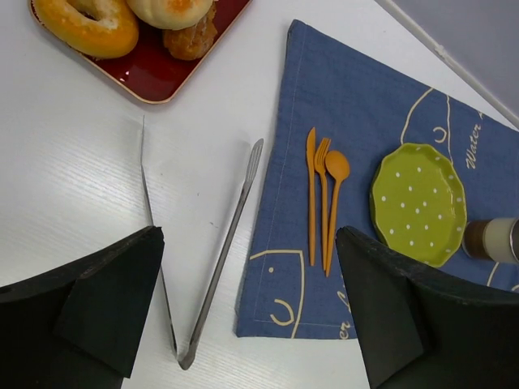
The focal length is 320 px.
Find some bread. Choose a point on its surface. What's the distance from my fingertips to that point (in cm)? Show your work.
Where the fingertips would meet: at (249, 233), depth ≈ 14.9 cm
Bread: at (163, 14), depth ≈ 31.0 cm
Forward = object depth − fingertip depth = 31.0 − 14.9 = 16.1 cm
Right of the fingertips ≈ -9.1 cm
Down from the fingertips ≈ -19.9 cm
Straight-line distance = √(forward² + right² + down²) = √(16.1² + (-9.1)² + (-19.9)²) = 27.2 cm
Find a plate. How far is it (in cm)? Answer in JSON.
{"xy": [418, 208], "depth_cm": 49.9}
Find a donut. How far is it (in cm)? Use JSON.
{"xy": [100, 28], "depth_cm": 31.4}
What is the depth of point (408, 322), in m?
0.080
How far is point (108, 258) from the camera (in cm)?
10.2
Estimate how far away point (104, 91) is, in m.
0.348
